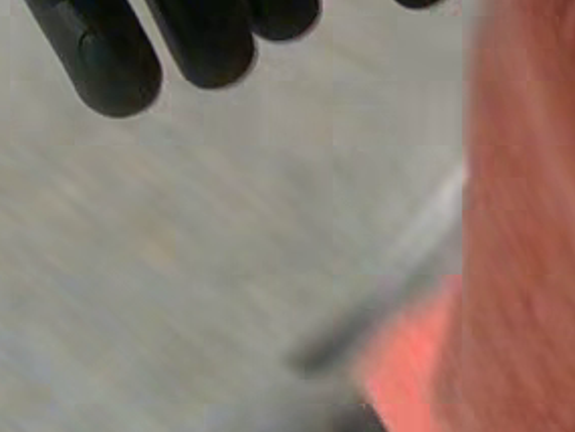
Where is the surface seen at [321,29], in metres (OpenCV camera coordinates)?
(0.026, -0.142, 0.589)

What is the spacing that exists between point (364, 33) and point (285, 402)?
0.32m

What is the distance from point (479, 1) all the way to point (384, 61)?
90 millimetres

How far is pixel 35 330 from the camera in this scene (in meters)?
0.60

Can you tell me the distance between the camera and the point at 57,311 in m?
0.60

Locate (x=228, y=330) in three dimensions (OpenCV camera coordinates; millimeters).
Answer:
(-43, 83, 609)

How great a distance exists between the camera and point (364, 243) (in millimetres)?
611

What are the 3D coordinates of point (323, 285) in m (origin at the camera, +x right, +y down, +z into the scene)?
(0.028, 0.052, 0.612)

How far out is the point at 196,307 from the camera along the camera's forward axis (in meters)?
0.60

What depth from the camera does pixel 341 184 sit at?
23.79 inches

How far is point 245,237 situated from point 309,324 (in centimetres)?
8.3

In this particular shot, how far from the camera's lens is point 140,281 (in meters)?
0.60

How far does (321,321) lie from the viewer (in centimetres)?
61.5

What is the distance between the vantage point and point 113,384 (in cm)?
60.6

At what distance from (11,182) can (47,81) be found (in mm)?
77

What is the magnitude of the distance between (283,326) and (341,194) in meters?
0.11

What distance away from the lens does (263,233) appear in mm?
603

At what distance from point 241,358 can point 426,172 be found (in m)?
0.20
